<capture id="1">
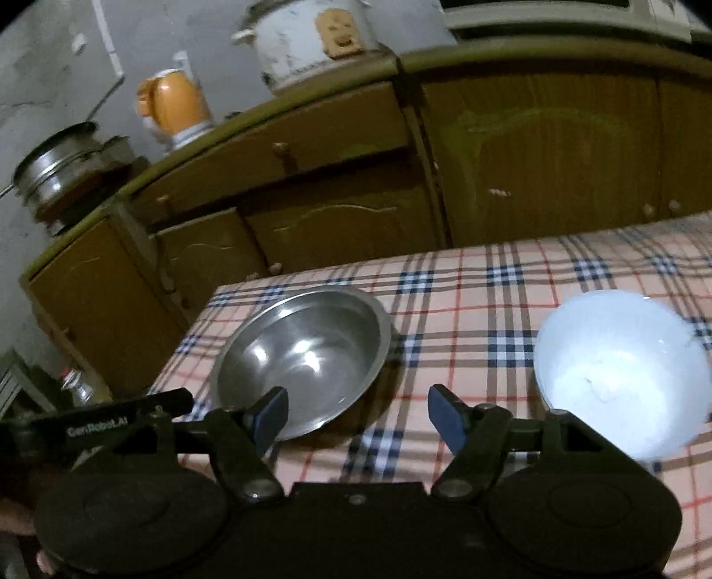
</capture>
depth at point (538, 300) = 11.2 inches
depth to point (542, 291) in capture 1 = 11.4 inches
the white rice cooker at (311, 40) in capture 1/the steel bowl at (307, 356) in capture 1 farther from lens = the white rice cooker
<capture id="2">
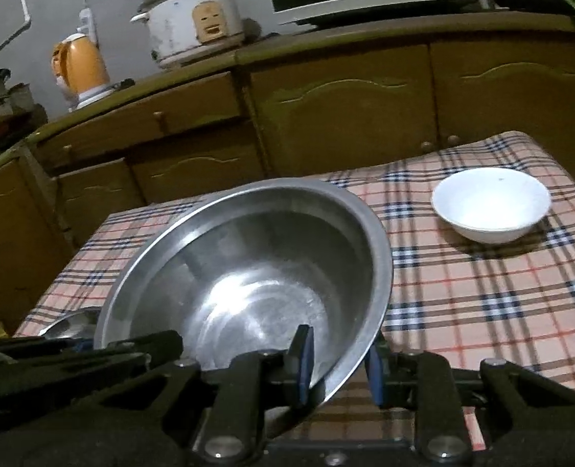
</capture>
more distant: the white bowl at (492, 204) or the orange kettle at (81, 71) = the orange kettle
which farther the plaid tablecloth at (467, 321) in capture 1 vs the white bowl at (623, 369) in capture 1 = the plaid tablecloth
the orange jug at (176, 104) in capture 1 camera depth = 23.4 inches
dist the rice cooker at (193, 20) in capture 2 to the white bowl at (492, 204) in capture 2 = 32.2 inches
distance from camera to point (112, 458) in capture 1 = 2.1 inches
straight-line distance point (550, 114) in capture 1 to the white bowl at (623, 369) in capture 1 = 13.8 inches
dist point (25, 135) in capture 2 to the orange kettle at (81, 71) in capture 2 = 23.5 inches
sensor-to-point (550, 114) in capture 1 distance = 13.0 inches
